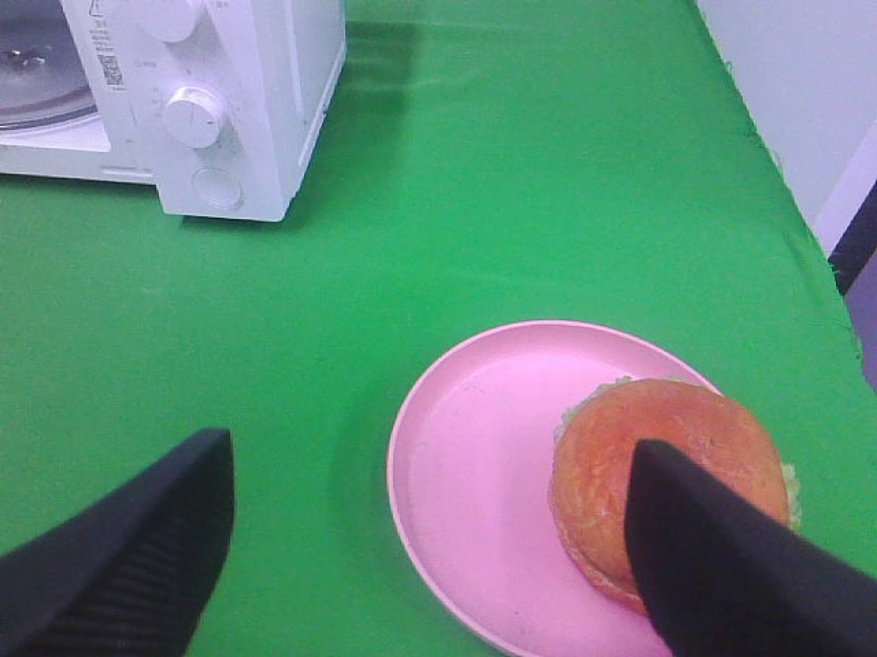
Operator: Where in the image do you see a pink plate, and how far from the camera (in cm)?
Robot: (480, 438), 40.0 centimetres
